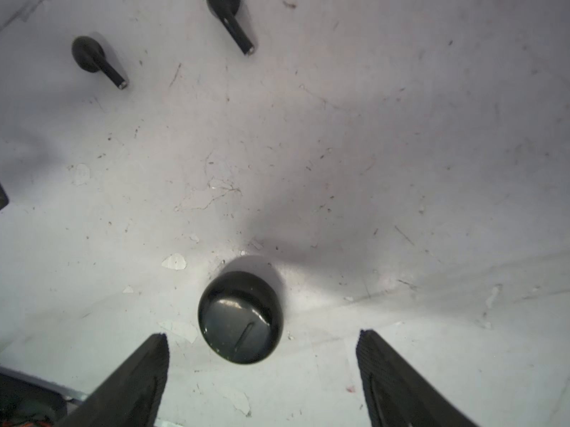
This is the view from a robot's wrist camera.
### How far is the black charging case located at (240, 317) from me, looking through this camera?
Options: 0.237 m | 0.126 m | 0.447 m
0.126 m

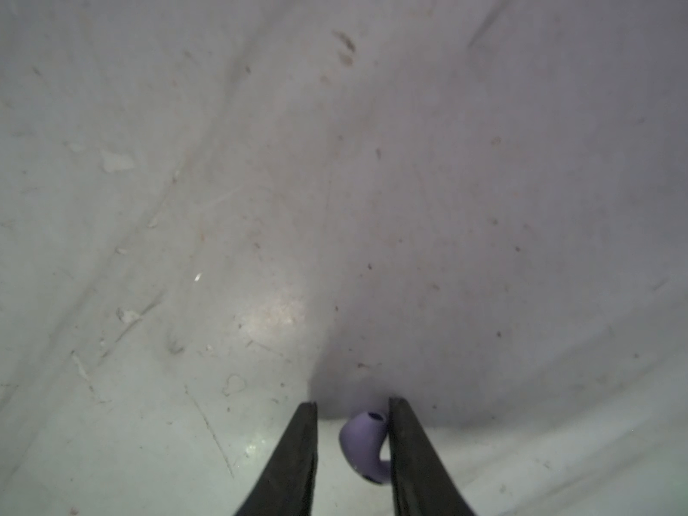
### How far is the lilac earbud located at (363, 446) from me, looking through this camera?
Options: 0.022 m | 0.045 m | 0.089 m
0.089 m

